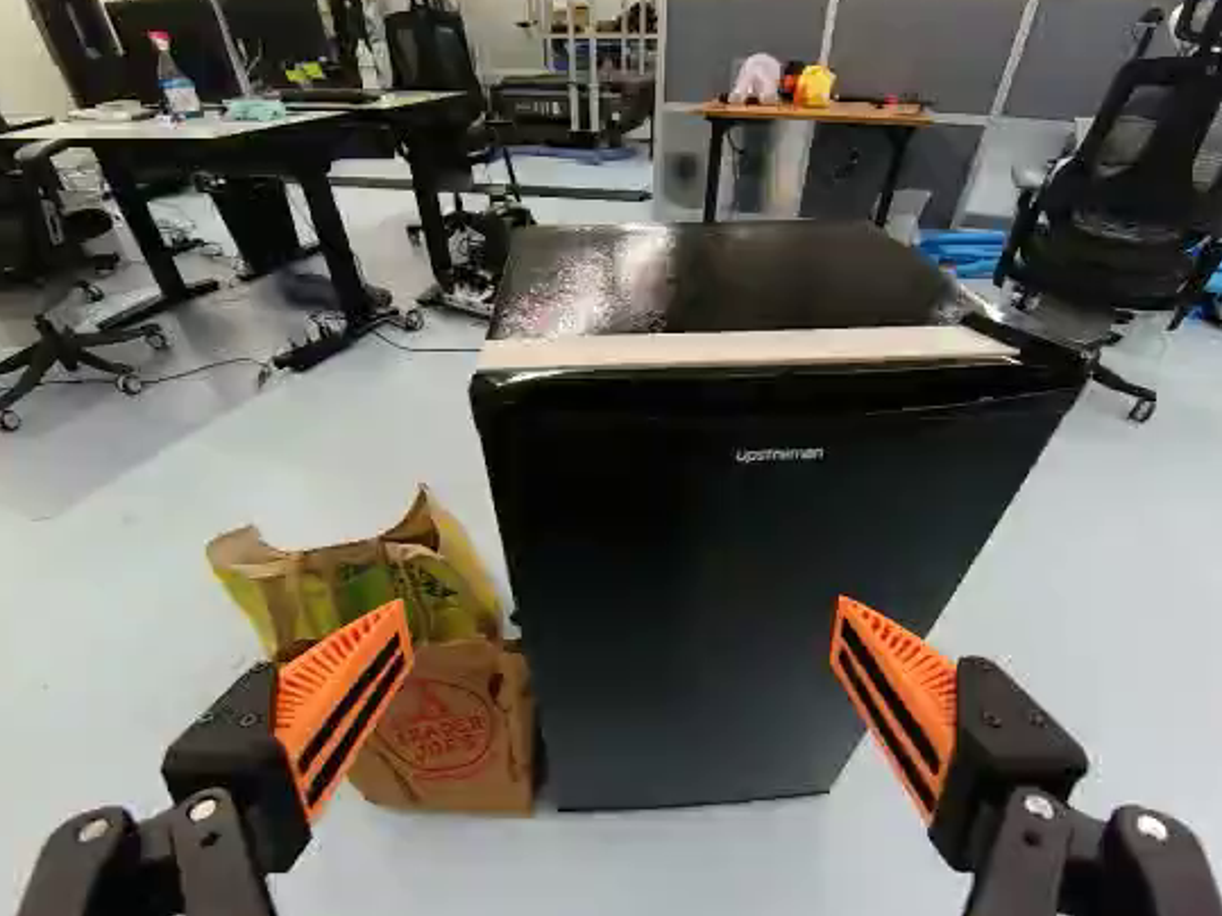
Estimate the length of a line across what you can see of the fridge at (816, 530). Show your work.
Actual size ≈ 81.9 cm
Edge pixels: (804, 221), (827, 790)
Size in the image = √((827 - 804)² + (790 - 221)²) = 569 px
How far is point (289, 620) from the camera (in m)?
0.98
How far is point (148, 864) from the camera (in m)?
0.10
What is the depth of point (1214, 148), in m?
1.26
